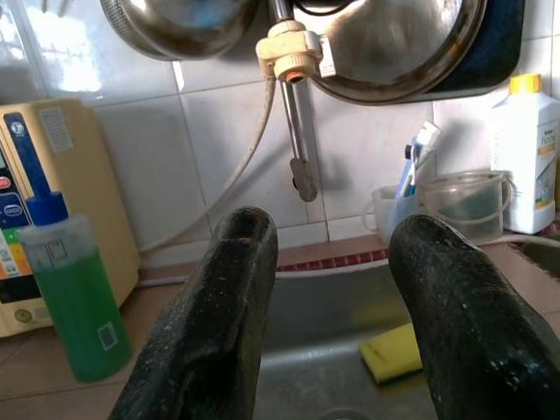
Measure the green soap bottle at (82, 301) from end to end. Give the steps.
True span ≈ 19.9 cm
Edges: (40, 197), (112, 374)
Span in pixels = √((112 - 40)² + (374 - 197)²) = 191 px
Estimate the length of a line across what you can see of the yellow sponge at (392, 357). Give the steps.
True span ≈ 6.7 cm
Edges: (384, 333), (398, 375)
Span in pixels = √((398 - 384)² + (375 - 333)²) = 44 px
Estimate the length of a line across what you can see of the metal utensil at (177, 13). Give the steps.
True span ≈ 15.1 cm
Edges: (124, 13), (254, 13)
Span in pixels = 254 - 124 = 130 px
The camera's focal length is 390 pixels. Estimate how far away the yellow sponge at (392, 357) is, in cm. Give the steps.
Depth = focal length · true span / span in pixels = 390 · 6.7 / 44 = 59.4 cm
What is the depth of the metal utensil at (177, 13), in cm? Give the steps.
Depth = focal length · true span / span in pixels = 390 · 15.1 / 130 = 45.3 cm
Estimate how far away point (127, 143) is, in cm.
59.3
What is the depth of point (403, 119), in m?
0.613
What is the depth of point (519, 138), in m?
0.545
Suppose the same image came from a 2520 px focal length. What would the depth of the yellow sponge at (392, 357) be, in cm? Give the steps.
Depth = focal length · true span / span in pixels = 2520 · 6.7 / 44 = 383.7 cm
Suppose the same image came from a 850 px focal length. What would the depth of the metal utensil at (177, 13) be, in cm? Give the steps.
Depth = focal length · true span / span in pixels = 850 · 15.1 / 130 = 98.7 cm
